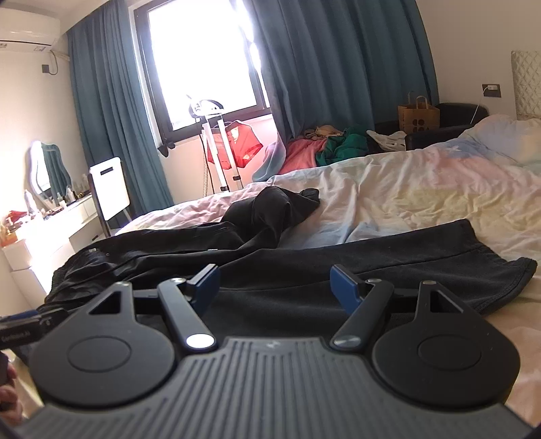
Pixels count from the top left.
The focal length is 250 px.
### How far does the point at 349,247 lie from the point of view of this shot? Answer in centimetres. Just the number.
41.7

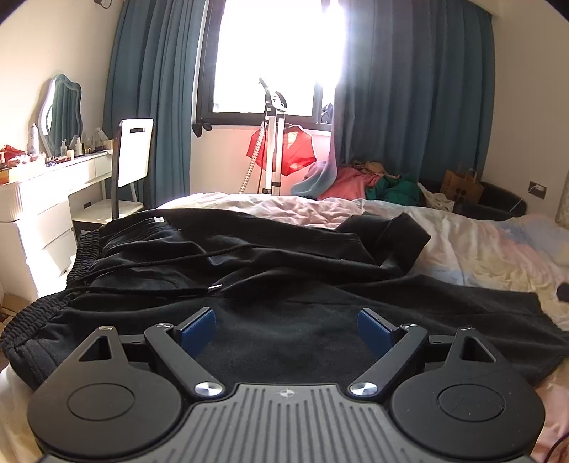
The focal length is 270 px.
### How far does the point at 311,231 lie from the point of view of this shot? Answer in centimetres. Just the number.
53.9

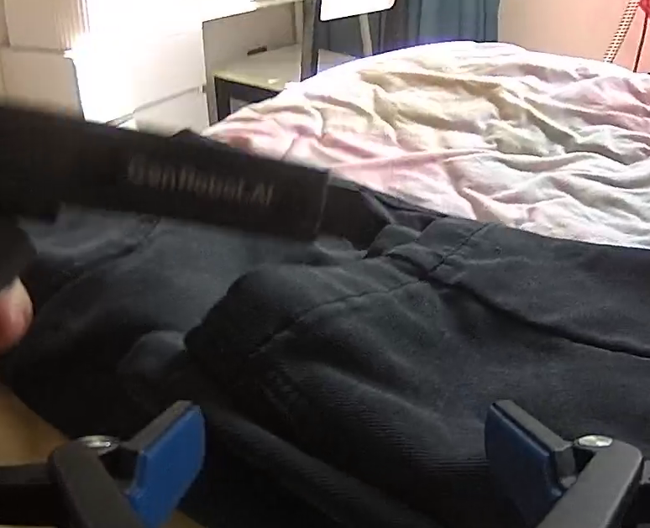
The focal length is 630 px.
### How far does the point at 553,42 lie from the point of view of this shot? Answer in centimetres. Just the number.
179.4

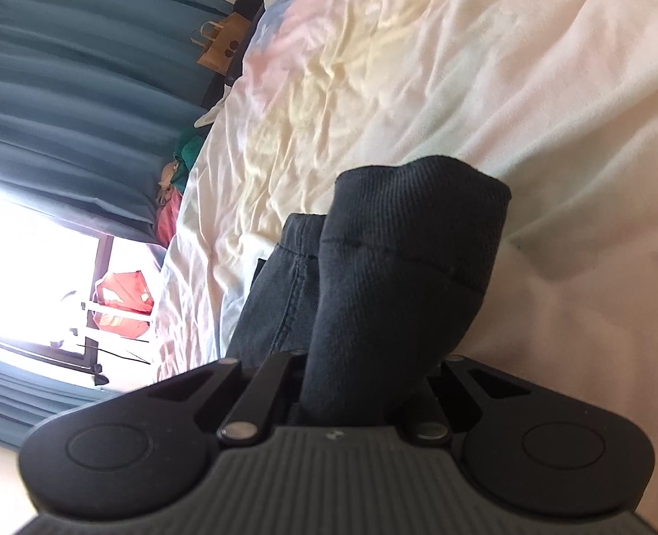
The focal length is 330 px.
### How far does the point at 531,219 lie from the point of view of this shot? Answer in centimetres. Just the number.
11.2

